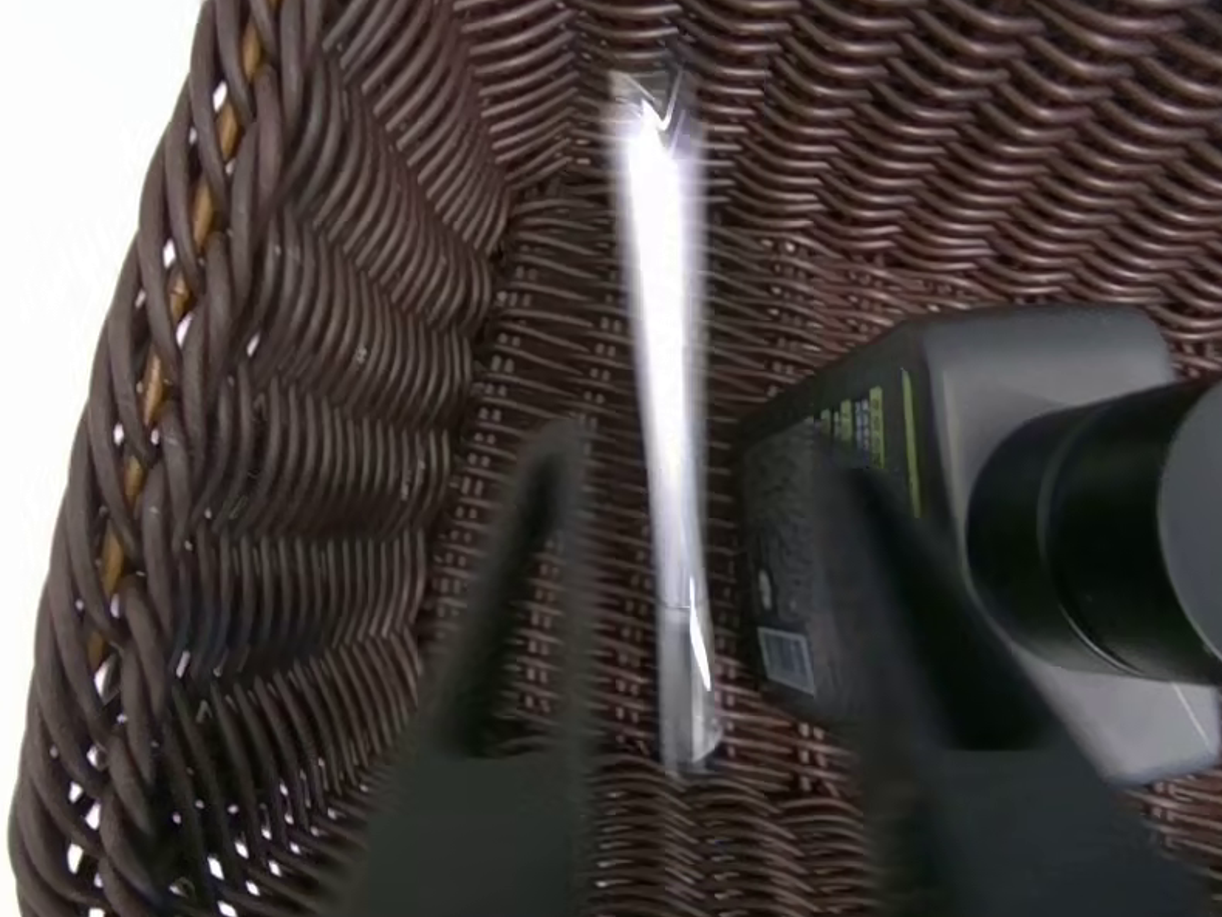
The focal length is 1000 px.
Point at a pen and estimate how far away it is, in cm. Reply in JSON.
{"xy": [664, 310], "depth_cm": 23.0}
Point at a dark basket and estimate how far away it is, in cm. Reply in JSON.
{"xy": [136, 435], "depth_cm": 12.8}
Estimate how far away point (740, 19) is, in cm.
18.3
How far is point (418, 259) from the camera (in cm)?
19.2
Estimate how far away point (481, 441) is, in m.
0.224
